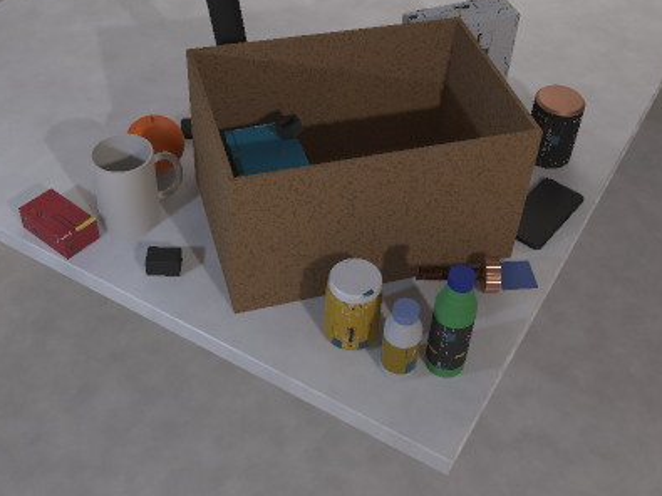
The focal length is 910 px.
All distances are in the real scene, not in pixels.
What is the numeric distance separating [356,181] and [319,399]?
25.8 centimetres

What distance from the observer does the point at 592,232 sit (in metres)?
2.385

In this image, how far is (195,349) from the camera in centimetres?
207.3

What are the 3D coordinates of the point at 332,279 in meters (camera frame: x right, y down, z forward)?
(0.002, 0.036, 1.060)

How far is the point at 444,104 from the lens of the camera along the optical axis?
1344 mm

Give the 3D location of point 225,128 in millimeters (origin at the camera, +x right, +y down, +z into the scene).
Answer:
(-145, -165, 1261)

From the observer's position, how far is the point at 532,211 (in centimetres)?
128.8

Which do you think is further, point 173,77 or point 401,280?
point 173,77

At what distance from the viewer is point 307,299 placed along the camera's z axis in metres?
1.170

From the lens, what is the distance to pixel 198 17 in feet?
5.284

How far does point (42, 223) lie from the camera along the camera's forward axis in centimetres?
119.2

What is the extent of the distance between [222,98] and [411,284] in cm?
35.4

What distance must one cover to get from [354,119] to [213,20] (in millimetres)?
252

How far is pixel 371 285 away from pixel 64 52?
763mm

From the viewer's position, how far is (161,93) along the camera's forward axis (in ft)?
4.770
